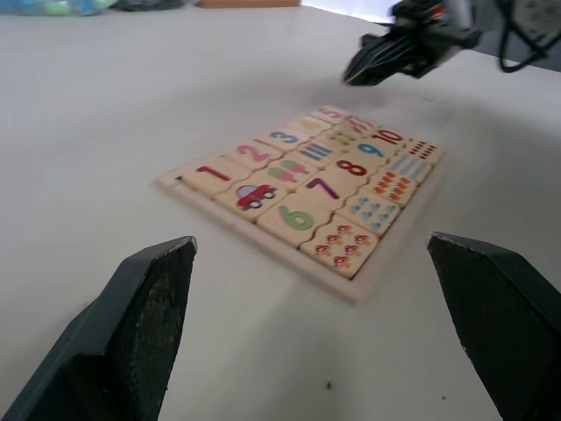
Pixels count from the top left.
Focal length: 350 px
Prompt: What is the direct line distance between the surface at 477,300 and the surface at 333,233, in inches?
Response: 3.8 inches

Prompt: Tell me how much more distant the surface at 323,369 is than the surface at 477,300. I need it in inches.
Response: 1.6 inches

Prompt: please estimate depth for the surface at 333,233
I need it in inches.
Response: 6.8 inches

